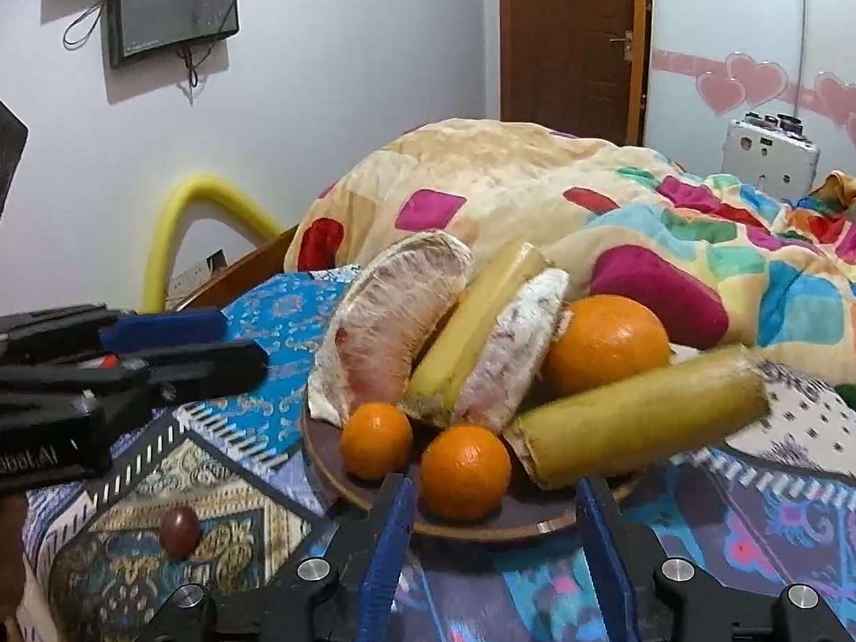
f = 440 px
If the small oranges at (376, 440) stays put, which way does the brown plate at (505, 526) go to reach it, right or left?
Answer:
Left.
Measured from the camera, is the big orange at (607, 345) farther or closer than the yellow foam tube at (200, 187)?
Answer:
Closer.
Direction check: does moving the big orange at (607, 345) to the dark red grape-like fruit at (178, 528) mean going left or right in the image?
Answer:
Left.
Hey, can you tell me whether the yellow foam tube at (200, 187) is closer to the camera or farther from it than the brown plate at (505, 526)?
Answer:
Farther.
